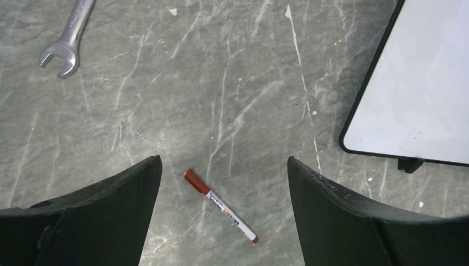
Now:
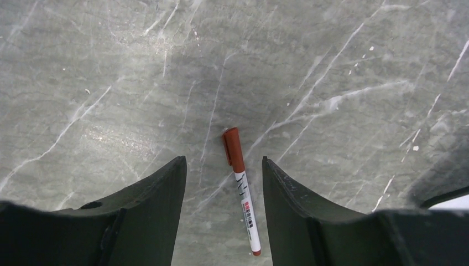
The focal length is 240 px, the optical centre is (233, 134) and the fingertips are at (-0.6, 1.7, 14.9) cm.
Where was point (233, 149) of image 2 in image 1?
[197, 183]
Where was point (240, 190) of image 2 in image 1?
[216, 204]
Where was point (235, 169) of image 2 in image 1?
[205, 193]
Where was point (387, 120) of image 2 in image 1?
[281, 109]
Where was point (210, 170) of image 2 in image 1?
[191, 202]
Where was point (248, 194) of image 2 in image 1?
[222, 203]
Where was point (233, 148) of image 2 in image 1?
[196, 182]
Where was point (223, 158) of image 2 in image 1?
[194, 190]
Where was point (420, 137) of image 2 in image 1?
[311, 104]
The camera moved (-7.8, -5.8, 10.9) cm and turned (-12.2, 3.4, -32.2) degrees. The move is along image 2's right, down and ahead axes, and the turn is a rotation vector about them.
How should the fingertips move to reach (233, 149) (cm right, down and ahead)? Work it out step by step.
Same point in image 1: (197, 183)
Lens distortion: small
With the camera's turn undone = (197, 183) rotated by (12.2, -3.4, 32.2) degrees = (177, 104)
Disparity in x = 177 − 233 = -56 px
Pixels from centre = 177 − 233 = -56 px
Depth = (focal length × move right − pixels from centre × move ahead) / disparity = (240 × (-7.8) − (-56) × 10.9) / (-56) = (-1872 − (-610.4)) / (-56) = -1261.6 / (-56) = 22.5 cm
Right of the camera = (x − centre x) × depth / focal length = (233 − 233) × 22.5 / 240 = 0.0 cm
Down from the camera = (y − centre y) × depth / focal length = (149 − 134) × 22.5 / 240 = 1.4 cm
Offset = (right, down, depth) − fingertips = (0.0, 1.4, 22.5) − (-0.6, 1.7, 14.9) = (0.6, -0.3, 7.6) cm
If I closed now, would that point be between the fingertips? no
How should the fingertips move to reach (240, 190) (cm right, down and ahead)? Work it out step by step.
Same point in image 1: (216, 204)
Lens distortion: small
With the camera's turn undone = (216, 204) rotated by (12.2, -3.4, 32.2) degrees = (183, 131)
Disparity in y = 131 − 190 = -59 px
Pixels from centre = 131 − 134 = -3 px
Depth = (focal length × move down − pixels from centre × move ahead) / disparity = (240 × (-5.8) − (-3) × 10.9) / (-59) = (-1392 − (-32.7)) / (-59) = -1359.3 / (-59) = 23.0 cm
Right of the camera = (x − centre x) × depth / focal length = (240 − 233) × 23.0 / 240 = 0.7 cm
Down from the camera = (y − centre y) × depth / focal length = (190 − 134) × 23.0 / 240 = 5.4 cm
Offset = (right, down, depth) − fingertips = (0.7, 5.4, 23.0) − (-0.6, 1.7, 14.9) = (1.3, 3.7, 8.1) cm
If I closed now, would that point be between the fingertips? no
